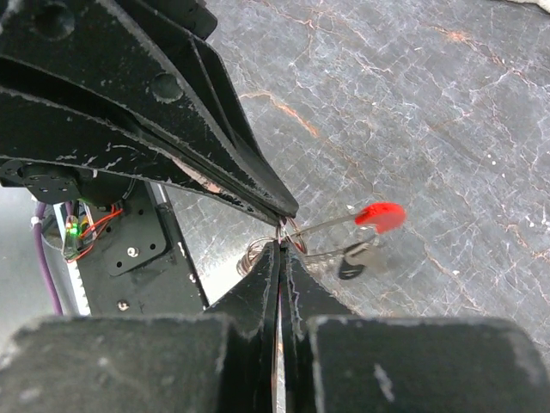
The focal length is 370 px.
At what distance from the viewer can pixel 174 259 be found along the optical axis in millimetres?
373

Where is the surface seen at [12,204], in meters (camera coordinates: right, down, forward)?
(-0.305, -0.003, 0.437)

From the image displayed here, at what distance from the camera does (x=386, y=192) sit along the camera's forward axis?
1.112 feet

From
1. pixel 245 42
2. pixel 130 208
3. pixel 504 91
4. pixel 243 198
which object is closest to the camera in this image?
pixel 243 198

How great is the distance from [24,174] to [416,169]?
1.058ft

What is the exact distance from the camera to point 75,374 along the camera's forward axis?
1.23 inches

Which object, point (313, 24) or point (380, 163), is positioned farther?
point (313, 24)

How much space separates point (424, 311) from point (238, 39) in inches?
13.46

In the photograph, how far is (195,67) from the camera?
0.137 meters

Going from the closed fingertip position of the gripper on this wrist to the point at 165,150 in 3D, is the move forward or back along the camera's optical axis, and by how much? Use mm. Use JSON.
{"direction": "back", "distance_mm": 33}

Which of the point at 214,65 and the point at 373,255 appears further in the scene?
the point at 373,255

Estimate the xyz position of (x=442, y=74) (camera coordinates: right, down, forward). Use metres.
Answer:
(0.161, -0.127, 0.353)

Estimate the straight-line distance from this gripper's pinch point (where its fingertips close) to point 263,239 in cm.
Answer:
20.8

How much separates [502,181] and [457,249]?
71 mm

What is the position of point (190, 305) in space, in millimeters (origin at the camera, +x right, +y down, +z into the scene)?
(-81, 94, 357)

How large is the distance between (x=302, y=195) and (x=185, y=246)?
12.9 cm

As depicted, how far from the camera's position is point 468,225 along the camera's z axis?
315 millimetres

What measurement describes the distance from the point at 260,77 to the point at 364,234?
0.662 ft

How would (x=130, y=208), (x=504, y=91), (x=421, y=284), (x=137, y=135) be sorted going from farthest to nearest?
(x=130, y=208), (x=504, y=91), (x=421, y=284), (x=137, y=135)

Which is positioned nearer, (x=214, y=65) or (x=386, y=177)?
(x=214, y=65)

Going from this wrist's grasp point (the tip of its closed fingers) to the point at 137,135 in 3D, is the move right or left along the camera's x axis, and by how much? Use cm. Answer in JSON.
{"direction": "left", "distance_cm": 4.2}

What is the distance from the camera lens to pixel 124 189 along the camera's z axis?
379 mm

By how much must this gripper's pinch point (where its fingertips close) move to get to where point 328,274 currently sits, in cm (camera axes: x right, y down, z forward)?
(4.6, 4.4, 18.5)

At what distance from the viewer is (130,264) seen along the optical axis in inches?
14.73

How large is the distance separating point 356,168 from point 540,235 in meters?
0.163

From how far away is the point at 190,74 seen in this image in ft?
0.453

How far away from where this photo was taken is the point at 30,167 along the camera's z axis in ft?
0.920
